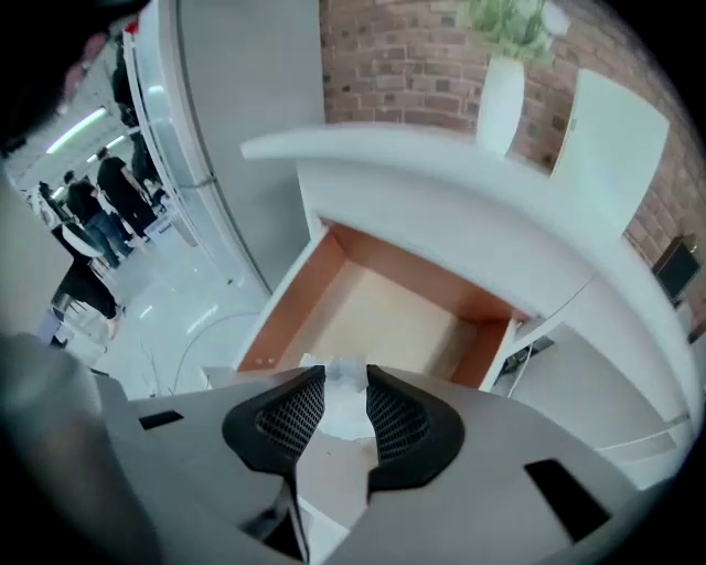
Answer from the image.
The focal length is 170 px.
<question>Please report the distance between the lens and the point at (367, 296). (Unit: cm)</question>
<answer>33.2</answer>
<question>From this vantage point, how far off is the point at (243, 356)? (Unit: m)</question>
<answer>0.234</answer>
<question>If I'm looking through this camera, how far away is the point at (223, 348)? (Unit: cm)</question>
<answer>91.0</answer>
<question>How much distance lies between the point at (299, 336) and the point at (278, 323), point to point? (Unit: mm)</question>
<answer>74</answer>
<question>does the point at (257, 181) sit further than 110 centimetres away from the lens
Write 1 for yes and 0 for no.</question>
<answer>0</answer>
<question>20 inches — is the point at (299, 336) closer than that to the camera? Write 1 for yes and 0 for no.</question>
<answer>1</answer>
